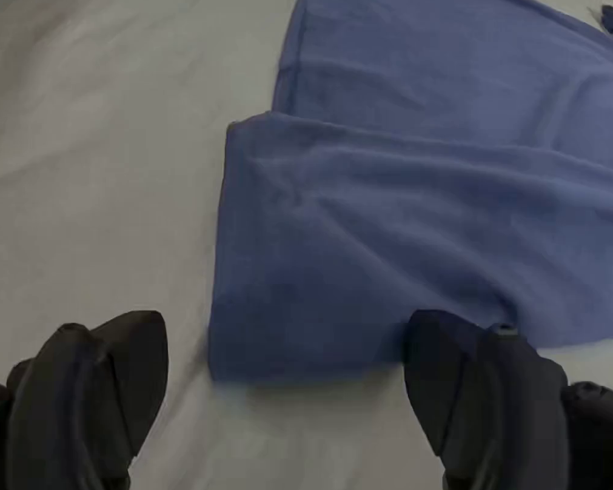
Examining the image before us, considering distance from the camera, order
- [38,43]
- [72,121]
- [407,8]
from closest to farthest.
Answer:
[72,121]
[38,43]
[407,8]

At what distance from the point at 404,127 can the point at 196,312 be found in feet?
0.480

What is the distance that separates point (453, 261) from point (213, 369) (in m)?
0.122

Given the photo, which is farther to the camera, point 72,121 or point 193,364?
point 72,121

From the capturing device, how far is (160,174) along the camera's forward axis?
0.158 metres

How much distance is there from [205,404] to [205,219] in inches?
3.18

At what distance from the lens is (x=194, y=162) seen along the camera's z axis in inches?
6.40

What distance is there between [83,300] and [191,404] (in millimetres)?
65

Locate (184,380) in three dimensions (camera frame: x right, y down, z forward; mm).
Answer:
(-47, 56, 127)

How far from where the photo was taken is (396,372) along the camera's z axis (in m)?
0.149

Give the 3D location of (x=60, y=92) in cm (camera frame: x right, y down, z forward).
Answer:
(-16.0, -9.1, 16.9)

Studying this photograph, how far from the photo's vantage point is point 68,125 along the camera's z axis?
162 millimetres

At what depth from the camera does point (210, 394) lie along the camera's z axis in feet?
0.418

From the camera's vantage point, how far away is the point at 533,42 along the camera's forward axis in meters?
0.252

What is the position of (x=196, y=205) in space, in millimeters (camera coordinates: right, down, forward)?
(-51, -18, 155)

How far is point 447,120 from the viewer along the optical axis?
0.192m

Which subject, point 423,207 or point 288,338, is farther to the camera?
point 423,207

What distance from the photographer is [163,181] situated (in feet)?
0.515

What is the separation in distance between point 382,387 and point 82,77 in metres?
0.248

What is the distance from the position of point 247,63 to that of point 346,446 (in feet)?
0.697

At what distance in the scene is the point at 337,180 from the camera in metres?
0.174

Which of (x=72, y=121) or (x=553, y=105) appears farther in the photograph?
(x=553, y=105)

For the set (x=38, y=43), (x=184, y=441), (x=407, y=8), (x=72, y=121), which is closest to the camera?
(x=184, y=441)
